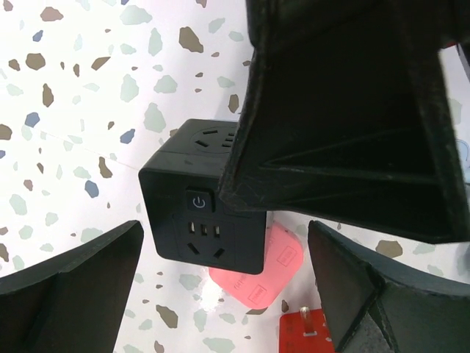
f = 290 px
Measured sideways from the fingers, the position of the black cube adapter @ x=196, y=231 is 1.3 centimeters to the left.
